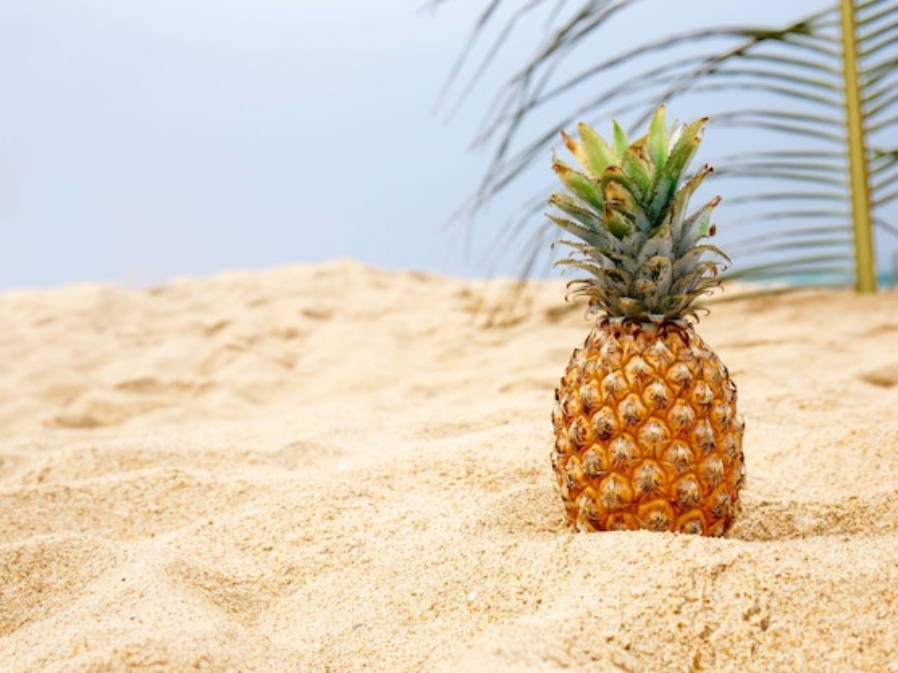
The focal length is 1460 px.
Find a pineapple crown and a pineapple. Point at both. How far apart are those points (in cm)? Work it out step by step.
Pineapple crown: pixel (637, 221), depth ≈ 95.7 cm
Pineapple: pixel (643, 342), depth ≈ 96.1 cm
Offset across the image ≈ 8.0 cm
Depth offset = 96.1 - 95.7 = 0.4 cm
Total distance = √(offset across the image² + depth offset²) = √(8.0² + 0.4²) = 8.0 cm
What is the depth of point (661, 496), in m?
0.951
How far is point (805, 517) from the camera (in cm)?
104.0
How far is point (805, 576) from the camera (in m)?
0.898
